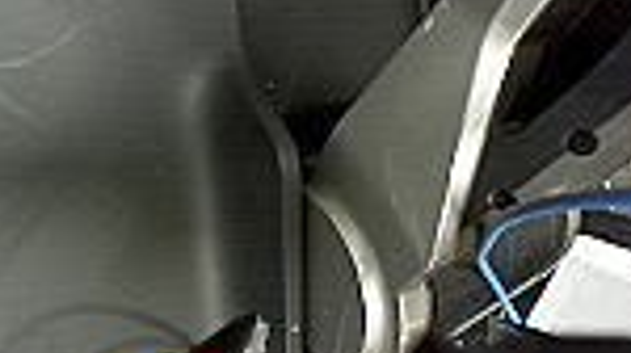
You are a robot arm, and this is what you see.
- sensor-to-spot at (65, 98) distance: 15.6 centimeters
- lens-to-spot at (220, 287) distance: 20.6 centimeters
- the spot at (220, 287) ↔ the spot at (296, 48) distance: 16.0 centimeters
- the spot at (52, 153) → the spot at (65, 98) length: 2.4 centimeters
